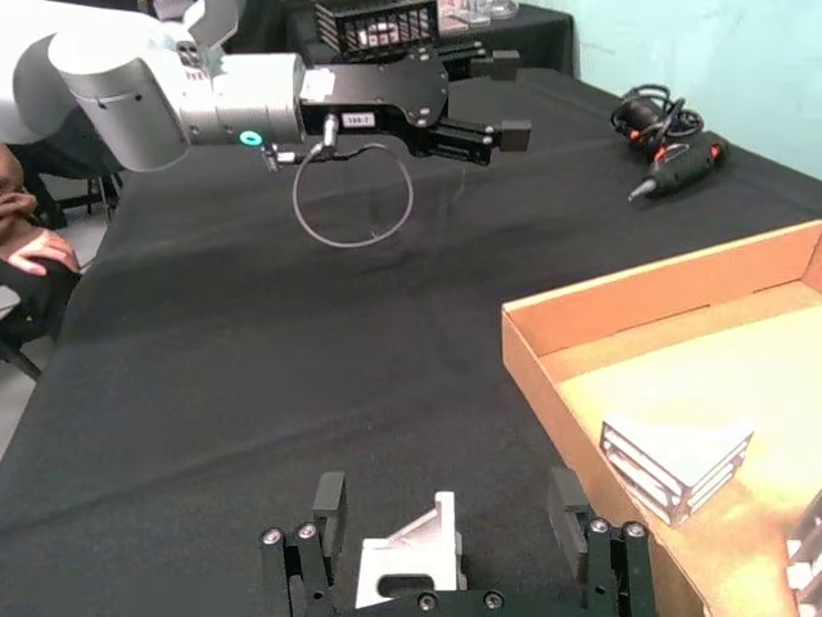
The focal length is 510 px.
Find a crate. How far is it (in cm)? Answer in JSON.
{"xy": [366, 31], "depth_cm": 102.6}
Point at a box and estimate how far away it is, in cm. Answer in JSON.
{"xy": [703, 339], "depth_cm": 28.1}
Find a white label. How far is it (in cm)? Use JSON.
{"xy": [352, 121], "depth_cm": 33.2}
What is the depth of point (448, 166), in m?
0.511
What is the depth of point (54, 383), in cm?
31.8
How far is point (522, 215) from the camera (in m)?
0.417
